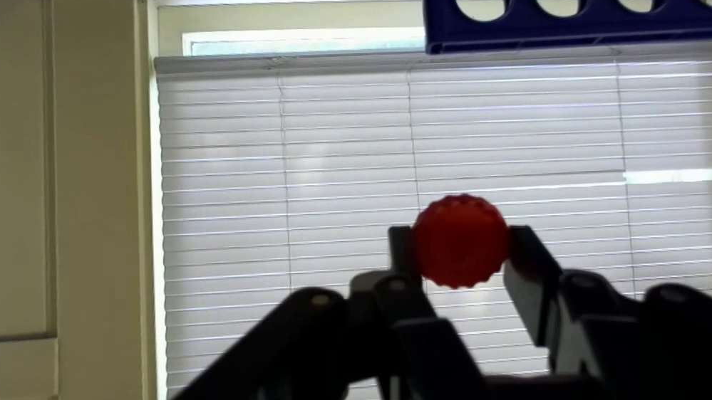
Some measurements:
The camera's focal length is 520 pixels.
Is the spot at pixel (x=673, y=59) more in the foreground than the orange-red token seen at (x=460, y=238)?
no
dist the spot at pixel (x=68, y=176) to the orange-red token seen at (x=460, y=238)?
Roughly 0.727 m.
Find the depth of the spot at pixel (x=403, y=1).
0.819 m.
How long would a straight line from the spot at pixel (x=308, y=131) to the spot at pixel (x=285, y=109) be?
I'd say 0.046 m.
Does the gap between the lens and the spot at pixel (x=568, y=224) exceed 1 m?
no
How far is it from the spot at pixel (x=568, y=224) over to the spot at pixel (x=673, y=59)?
Just about 0.321 m.
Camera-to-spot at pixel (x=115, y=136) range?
Somewhere near 0.746 m.
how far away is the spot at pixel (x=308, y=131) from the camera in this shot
That's 0.774 m.
